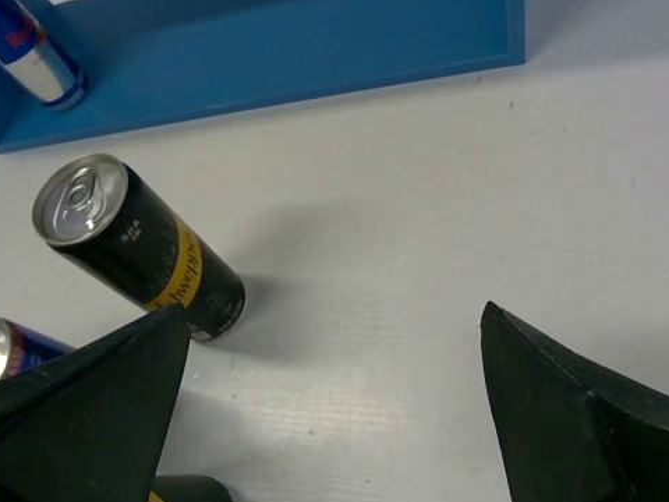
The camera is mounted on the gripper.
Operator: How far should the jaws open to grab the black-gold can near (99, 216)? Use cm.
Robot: 5.1
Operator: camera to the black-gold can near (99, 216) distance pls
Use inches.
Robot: 10.3
